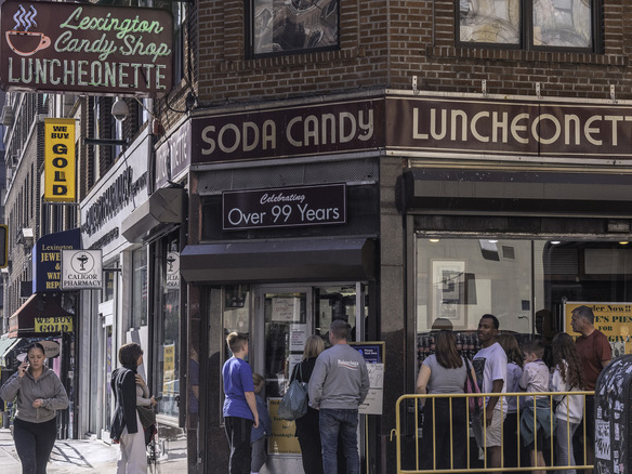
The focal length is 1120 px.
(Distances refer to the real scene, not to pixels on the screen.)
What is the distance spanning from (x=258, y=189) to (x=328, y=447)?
3.25m

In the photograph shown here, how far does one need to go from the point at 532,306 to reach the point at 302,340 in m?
2.68

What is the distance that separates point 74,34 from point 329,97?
3075 mm

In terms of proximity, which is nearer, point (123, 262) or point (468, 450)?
point (468, 450)

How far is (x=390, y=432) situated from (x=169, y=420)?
13.4ft

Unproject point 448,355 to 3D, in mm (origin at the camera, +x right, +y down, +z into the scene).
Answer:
(1335, 1193, 11286)

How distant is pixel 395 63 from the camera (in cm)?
1244

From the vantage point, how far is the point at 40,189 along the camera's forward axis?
34.1 m

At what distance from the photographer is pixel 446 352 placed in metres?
11.3

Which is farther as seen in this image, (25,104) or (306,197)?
(25,104)

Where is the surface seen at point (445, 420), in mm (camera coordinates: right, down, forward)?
(1292, 1833, 11200)

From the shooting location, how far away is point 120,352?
449 inches

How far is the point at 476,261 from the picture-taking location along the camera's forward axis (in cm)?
1259

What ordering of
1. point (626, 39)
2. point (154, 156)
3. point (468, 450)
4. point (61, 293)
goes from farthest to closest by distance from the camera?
point (61, 293), point (154, 156), point (626, 39), point (468, 450)

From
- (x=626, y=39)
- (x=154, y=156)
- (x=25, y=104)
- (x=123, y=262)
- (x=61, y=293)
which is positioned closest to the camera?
(x=626, y=39)

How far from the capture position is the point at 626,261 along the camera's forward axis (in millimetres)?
12991

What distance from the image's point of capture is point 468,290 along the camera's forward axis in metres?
12.5

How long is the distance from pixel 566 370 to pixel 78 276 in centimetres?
1165

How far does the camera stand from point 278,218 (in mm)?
12897

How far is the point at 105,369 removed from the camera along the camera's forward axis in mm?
21797

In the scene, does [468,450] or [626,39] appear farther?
[626,39]

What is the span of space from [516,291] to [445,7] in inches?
130

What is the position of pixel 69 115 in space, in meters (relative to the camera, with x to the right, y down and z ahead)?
(-6.08, -3.01, 27.65)
